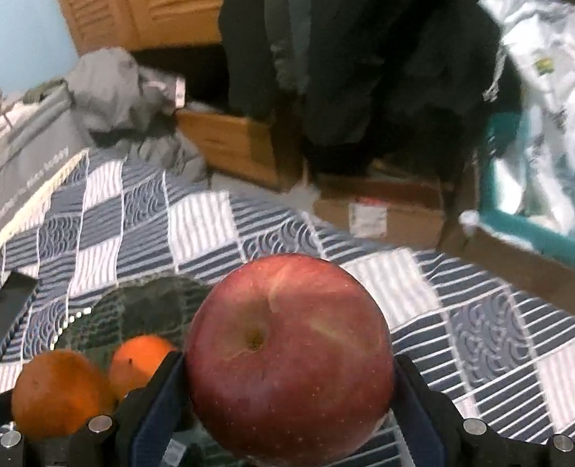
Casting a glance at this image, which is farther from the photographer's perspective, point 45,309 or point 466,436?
point 45,309

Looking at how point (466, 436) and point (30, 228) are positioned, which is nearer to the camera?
point (466, 436)

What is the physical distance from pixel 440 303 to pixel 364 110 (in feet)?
1.136

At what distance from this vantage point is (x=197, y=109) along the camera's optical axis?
0.882 metres

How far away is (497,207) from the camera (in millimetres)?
361

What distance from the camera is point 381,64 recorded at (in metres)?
0.450

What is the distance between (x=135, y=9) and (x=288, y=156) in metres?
0.579

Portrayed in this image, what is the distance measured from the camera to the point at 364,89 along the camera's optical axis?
0.466 metres

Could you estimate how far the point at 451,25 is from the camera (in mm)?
376

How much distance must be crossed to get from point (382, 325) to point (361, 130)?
1.551ft

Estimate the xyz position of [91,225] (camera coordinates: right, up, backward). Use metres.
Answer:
(-0.267, 0.018, -0.400)

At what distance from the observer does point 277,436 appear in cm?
8.0

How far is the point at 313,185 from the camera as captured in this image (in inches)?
36.24

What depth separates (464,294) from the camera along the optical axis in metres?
0.258

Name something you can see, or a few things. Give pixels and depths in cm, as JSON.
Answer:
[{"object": "red apple", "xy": [288, 362], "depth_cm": 8.4}]

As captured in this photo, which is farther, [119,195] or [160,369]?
[119,195]

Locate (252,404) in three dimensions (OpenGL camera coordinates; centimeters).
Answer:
(-1.0, -4.6, -8.2)

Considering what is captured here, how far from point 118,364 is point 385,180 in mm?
656
